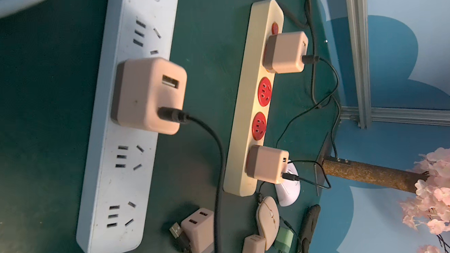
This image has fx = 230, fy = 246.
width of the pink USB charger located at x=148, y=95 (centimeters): 4.9
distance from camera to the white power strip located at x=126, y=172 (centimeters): 17.2
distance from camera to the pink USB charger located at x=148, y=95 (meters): 0.130
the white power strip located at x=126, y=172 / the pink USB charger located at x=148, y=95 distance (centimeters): 6.8
